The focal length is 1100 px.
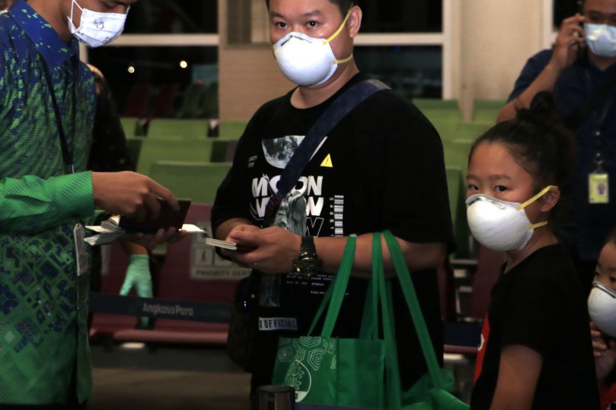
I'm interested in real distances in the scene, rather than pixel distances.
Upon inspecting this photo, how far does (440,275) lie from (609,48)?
126 cm

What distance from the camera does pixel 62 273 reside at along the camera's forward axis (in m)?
2.31

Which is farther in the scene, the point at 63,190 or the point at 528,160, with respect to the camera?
the point at 528,160

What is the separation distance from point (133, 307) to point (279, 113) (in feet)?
6.62

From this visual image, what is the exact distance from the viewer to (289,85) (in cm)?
900

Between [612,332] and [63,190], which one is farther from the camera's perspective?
[612,332]

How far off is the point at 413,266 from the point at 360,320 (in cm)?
18

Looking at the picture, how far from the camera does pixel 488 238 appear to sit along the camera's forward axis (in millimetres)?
2492

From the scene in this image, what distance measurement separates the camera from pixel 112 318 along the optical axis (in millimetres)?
5175

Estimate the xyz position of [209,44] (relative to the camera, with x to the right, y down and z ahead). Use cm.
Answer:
(-139, -226, 1557)

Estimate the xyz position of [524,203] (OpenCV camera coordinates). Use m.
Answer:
(0.50, 0.00, 2.51)

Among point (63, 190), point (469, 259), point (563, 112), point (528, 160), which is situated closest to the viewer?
point (63, 190)

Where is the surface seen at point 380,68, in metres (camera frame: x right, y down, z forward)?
(1.00, -1.89, 15.24)

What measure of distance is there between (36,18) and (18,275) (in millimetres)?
542

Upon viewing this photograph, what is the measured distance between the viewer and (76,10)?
238 cm

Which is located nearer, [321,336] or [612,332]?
[321,336]

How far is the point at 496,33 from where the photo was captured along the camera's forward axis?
561 inches

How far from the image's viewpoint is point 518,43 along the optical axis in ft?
46.7

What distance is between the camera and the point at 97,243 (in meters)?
2.36

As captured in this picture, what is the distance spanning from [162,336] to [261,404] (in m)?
2.66

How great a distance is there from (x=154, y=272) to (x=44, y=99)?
303 centimetres

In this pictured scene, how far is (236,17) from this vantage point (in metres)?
10.5

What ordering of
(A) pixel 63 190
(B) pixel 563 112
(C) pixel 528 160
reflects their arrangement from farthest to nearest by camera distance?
(B) pixel 563 112, (C) pixel 528 160, (A) pixel 63 190
